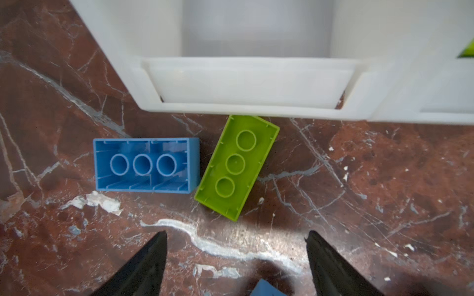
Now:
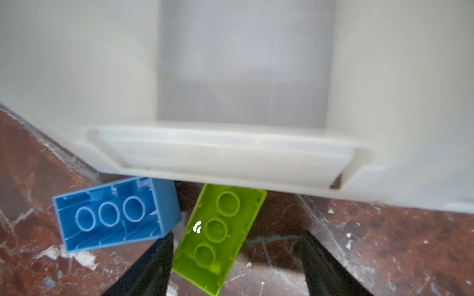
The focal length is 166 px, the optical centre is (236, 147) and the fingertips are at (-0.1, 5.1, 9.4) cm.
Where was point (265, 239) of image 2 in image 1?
[276, 176]
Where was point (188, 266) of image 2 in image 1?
[211, 197]
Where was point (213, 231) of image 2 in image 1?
[232, 166]
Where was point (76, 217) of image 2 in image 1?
[111, 162]
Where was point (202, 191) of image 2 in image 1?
[224, 129]
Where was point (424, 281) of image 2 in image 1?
[406, 202]
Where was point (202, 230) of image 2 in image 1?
[223, 164]
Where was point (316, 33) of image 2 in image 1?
out of view
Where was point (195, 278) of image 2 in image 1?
[217, 206]
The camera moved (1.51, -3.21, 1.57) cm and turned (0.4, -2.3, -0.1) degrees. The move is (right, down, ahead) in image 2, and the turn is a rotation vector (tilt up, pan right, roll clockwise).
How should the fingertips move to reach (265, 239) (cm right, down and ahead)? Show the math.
Match in image 1: (276, 176)
Lens distortion: small
With the camera's turn undone = (276, 176) rotated by (-0.4, 2.3, 0.1) degrees = (283, 178)
Disparity in y = 178 − 239 = -61 px
Pixels from centre = 178 − 147 = 31 px
Depth = (focal length × move down − pixels from centre × move ahead) ÷ disparity = (166 × (-3.21) − 31 × 1.57) ÷ (-61) = (-532.86 − 48.67) ÷ (-61) = -581.53 ÷ (-61) = 9.5 cm
Right of the camera ≈ 1.7 cm
Down from the camera ≈ 4.9 cm
From the fingertips = (right, down, depth) − fingertips = (1.7, 4.9, 9.5) − (-0.1, 5.1, 9.4) = (1.8, -0.2, 0.1) cm
Between the fingers? yes
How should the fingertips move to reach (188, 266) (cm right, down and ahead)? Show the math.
Match in image 1: (211, 197)
Lens distortion: small
With the camera's turn undone = (211, 197) rotated by (-0.4, 2.3, 0.1) degrees = (218, 198)
Disparity in y = 198 − 266 = -68 px
Pixels from centre = 198 − 147 = 51 px
Depth = (focal length × move down − pixels from centre × move ahead) ÷ disparity = (166 × (-3.21) − 51 × 1.57) ÷ (-68) = (-532.86 − 80.07) ÷ (-68) = -612.93 ÷ (-68) = 9.0 cm
Right of the camera ≈ -2.6 cm
Down from the camera ≈ 6.1 cm
From the fingertips = (right, down, depth) − fingertips = (-2.6, 6.1, 9.0) − (-0.1, 5.1, 9.4) = (-2.5, 1.0, -0.4) cm
Between the fingers? maybe
